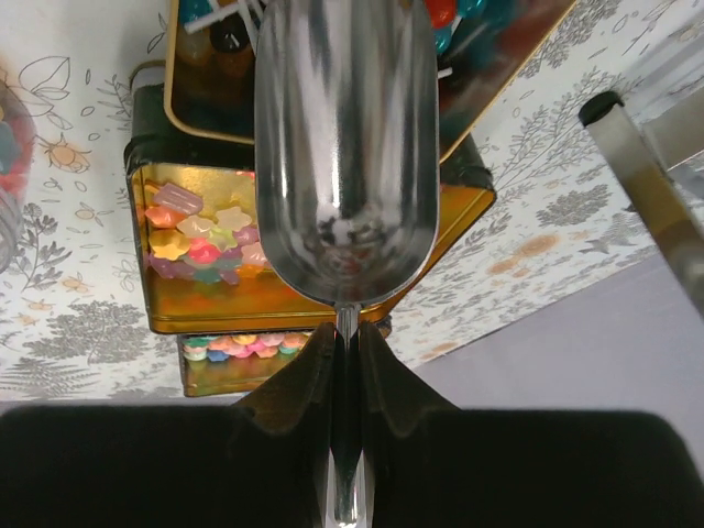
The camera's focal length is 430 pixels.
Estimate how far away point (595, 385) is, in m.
0.544
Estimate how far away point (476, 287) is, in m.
0.467
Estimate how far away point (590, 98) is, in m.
0.244
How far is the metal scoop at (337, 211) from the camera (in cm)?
13.6
